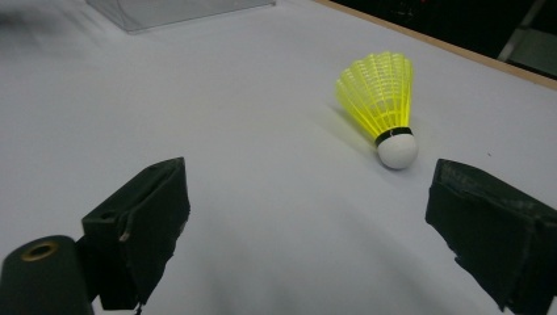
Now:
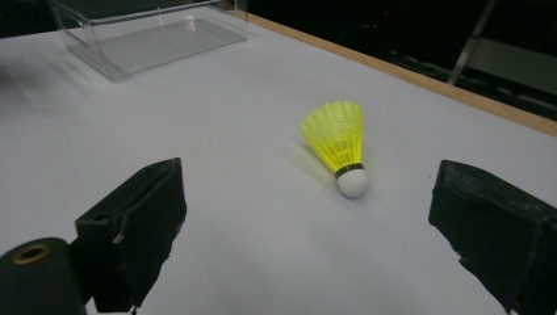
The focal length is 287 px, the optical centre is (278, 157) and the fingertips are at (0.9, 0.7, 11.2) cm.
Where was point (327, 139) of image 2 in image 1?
[369, 97]
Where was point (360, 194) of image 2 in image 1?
[405, 165]
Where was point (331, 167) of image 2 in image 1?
[371, 132]
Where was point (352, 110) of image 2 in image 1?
[402, 65]
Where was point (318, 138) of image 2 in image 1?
[358, 96]
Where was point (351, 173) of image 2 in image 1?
[396, 139]
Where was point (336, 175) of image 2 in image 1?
[377, 141]
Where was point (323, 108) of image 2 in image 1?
[367, 59]
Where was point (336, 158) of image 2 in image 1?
[379, 120]
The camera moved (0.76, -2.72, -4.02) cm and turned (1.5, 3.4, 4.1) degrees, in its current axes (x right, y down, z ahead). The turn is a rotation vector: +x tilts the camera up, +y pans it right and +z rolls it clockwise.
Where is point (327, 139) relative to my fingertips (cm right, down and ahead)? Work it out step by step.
In image 1: (369, 97)
Lens distortion: small
With the camera's turn undone = (369, 97) rotated by (-1.5, -3.4, -4.1) degrees = (346, 100)
Shift in y = 100 - 139 = -39 px
Pixels from centre = 100 - 157 = -57 px
Depth = (focal length · move down - pixels from centre · move ahead) / shift = (287 · (-2.72) - (-57) · (-4.02)) / (-39) = (-780.64 - 229.14) / (-39) = -1009.78 / (-39) = 25.9 cm
Right of the camera = (x - centre x) · depth / focal length = (327 - 278) · 25.9 / 287 = 4.4 cm
Down from the camera = (y - centre y) · depth / focal length = (139 - 157) · 25.9 / 287 = -1.6 cm
Offset = (right, down, depth) - fingertips = (4.4, -1.6, 25.9) - (0.9, 0.7, 11.2) = (3.5, -2.3, 14.7) cm
Between the fingers? no
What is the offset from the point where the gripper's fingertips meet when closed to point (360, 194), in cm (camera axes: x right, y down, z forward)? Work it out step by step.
In image 1: (405, 165)
Lens distortion: small
With the camera's turn undone = (405, 165) rotated by (-1.5, -3.4, -4.1) degrees = (386, 164)
Shift in y = 164 - 194 = -30 px
Pixels from centre = 164 - 157 = 7 px
Depth = (focal length · move down - pixels from centre · move ahead) / shift = (287 · (-2.72) - 7 · (-4.02)) / (-30) = (-780.64 - (-28.14)) / (-30) = -752.5 / (-30) = 25.1 cm
Right of the camera = (x - centre x) · depth / focal length = (360 - 278) · 25.1 / 287 = 7.2 cm
Down from the camera = (y - centre y) · depth / focal length = (194 - 157) · 25.1 / 287 = 3.2 cm
Offset = (right, down, depth) - fingertips = (7.2, 3.2, 25.1) - (0.9, 0.7, 11.2) = (6.3, 2.5, 13.9) cm
Between the fingers? no
